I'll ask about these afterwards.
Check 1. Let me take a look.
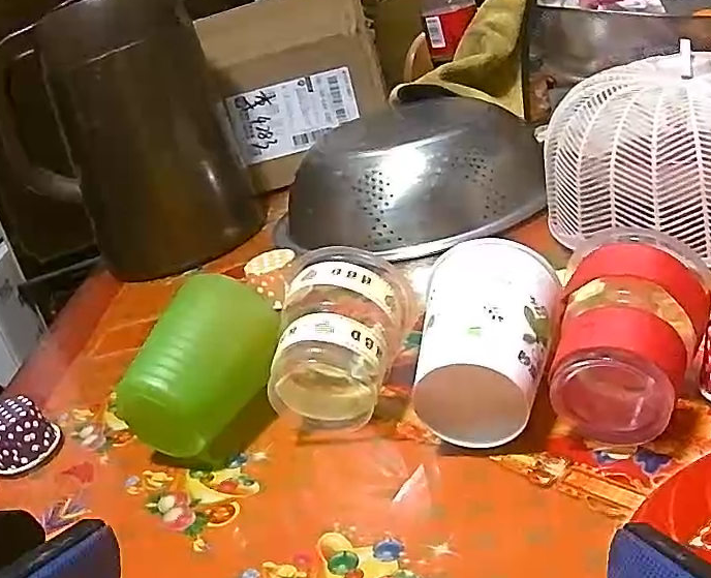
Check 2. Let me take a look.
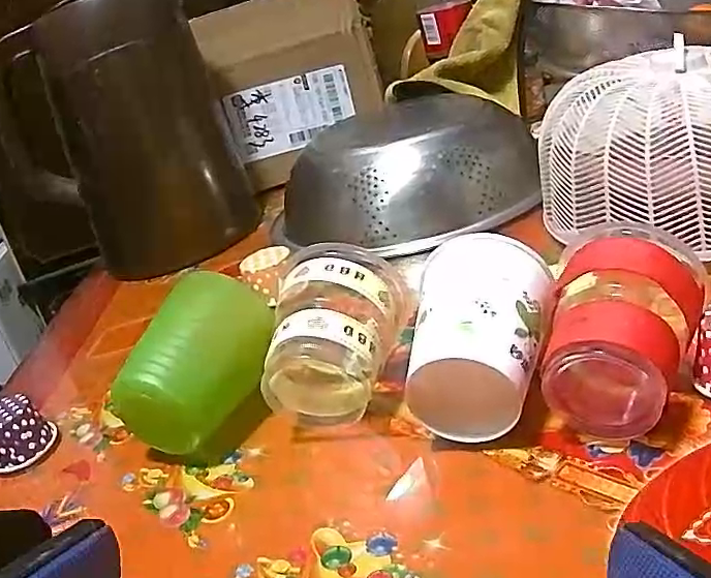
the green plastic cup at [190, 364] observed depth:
14.3 in.
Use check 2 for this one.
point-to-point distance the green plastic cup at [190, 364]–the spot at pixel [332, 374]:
2.7 in.
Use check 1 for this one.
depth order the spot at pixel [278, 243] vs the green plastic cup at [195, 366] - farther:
The spot at pixel [278, 243].
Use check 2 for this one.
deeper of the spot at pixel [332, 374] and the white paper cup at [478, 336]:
The spot at pixel [332, 374].
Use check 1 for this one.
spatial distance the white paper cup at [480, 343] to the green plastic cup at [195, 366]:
5.5 in.
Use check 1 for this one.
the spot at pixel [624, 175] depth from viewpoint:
16.2 in.
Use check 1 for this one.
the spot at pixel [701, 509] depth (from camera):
10.2 in.
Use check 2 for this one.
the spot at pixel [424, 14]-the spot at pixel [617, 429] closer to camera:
The spot at pixel [617, 429].
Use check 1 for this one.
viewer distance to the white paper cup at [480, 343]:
12.0 in.
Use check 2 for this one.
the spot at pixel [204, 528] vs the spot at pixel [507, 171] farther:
The spot at pixel [507, 171].
